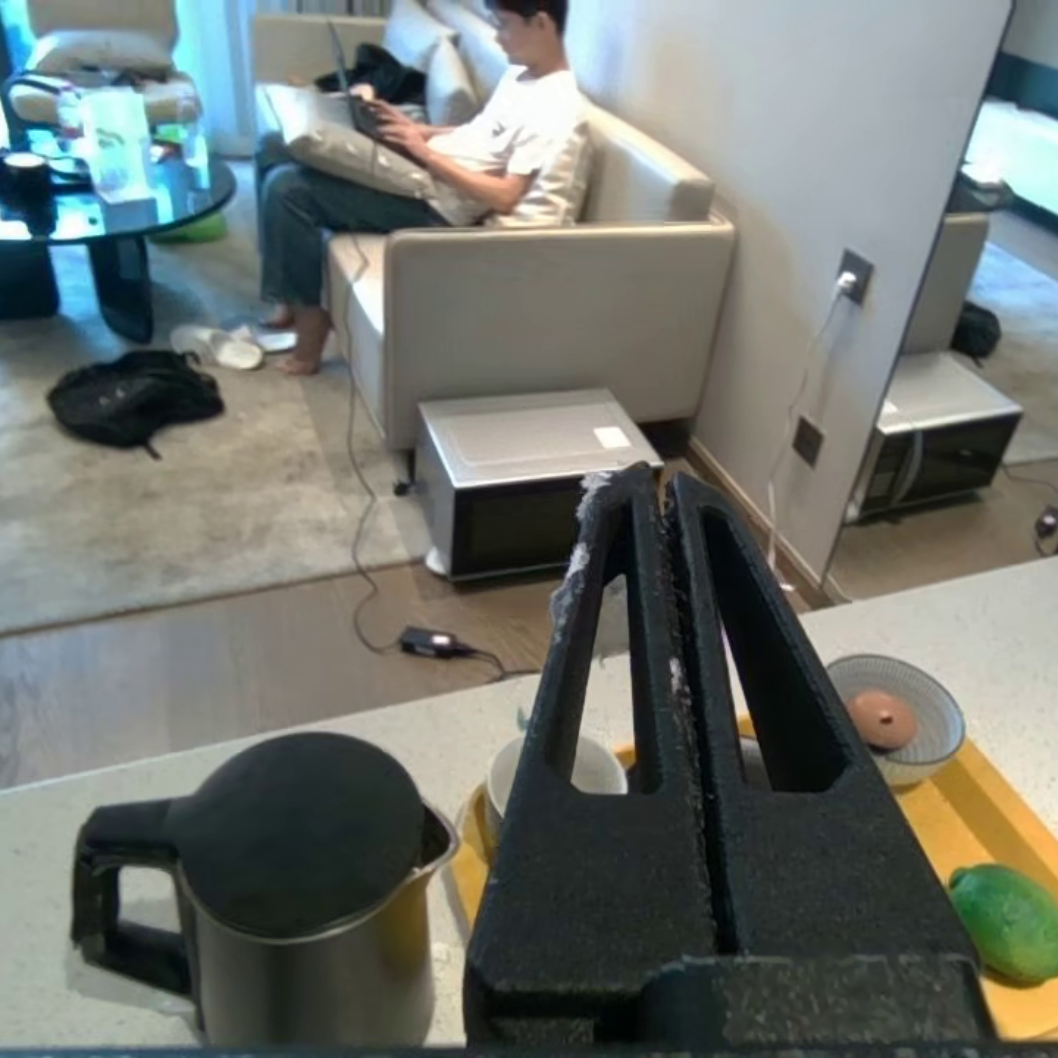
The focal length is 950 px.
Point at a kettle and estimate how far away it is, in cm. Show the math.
Position in the image: (306, 842)
Edges: (72, 890), (425, 890)
Size in the image = 425 - 72 = 353 px
Physical size: about 16.9 cm
Distance from the camera = focal length * physical size / size in the image = 950 * 16.9 / 353 = 45.5 cm
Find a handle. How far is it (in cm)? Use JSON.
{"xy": [122, 839], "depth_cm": 44.4}
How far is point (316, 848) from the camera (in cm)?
45.2
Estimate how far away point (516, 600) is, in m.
2.176
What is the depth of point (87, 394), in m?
2.435
